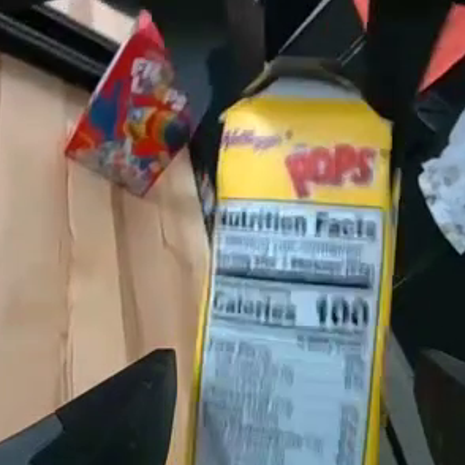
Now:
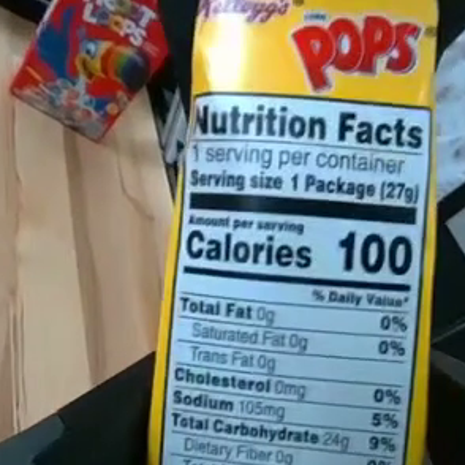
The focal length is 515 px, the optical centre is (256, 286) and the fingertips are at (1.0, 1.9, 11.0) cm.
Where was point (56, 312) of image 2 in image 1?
[102, 355]
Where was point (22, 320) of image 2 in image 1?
[72, 362]
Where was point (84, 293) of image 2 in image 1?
[128, 337]
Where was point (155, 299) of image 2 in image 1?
[191, 338]
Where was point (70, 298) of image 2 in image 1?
[115, 342]
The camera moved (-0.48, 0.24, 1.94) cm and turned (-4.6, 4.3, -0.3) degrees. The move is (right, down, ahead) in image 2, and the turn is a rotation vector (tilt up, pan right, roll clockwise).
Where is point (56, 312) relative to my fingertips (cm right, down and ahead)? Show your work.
In image 1: (102, 355)
Lens distortion: small
Without the rotation = (102, 355) rotated by (4.6, -4.3, 0.3) degrees = (60, 314)
Shift in x = 60 − 56 = 4 px, too small to triangulate
Estimated depth ≈ 30.2 cm
Right of the camera = (x − centre x) × depth ÷ focal length = (56 − 256) × 30.2 ÷ 515 = -11.7 cm
Down from the camera = (y − centre y) × depth ÷ focal length = (312 − 286) × 30.2 ÷ 515 = 1.5 cm
From the fingertips = (right, down, depth) − fingertips = (-11.7, 1.5, 30.2) − (1.0, 1.9, 11.0) = (-12.7, -0.4, 19.2) cm
Is that point where the fingertips would close? no
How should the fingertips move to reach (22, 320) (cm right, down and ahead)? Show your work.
In image 1: (72, 362)
Lens distortion: small
Without the rotation = (72, 362) rotated by (4.6, -4.3, 0.3) degrees = (29, 321)
Shift in x = 29 − 22 = 7 px, too small to triangulate
Estimated depth ≈ 28.4 cm
Right of the camera = (x − centre x) × depth ÷ focal length = (22 − 256) × 28.4 ÷ 515 = -12.9 cm
Down from the camera = (y − centre y) × depth ÷ focal length = (320 − 286) × 28.4 ÷ 515 = 1.9 cm
From the fingertips = (right, down, depth) − fingertips = (-12.9, 1.9, 28.4) − (1.0, 1.9, 11.0) = (-13.9, 0.0, 17.4) cm
Is that point where the fingertips would close? no
